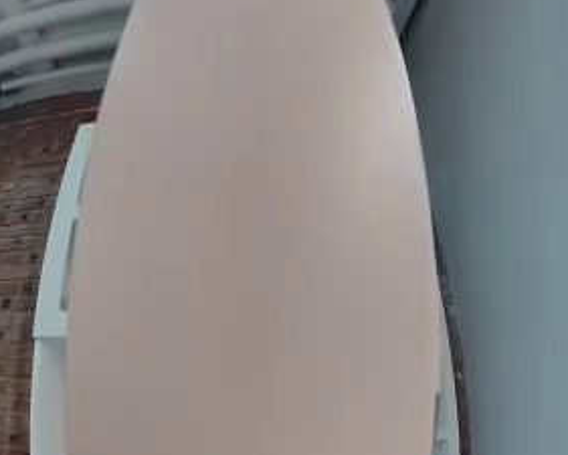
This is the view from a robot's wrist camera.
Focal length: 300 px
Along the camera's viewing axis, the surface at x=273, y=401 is 2.1 inches out.
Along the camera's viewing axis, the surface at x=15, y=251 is 36.8 inches out.
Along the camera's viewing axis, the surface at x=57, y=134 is 48.8 inches out.
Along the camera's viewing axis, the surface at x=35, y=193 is 42.2 inches out.
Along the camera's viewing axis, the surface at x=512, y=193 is 33.5 inches out.
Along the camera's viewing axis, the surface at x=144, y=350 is 2.2 inches out.
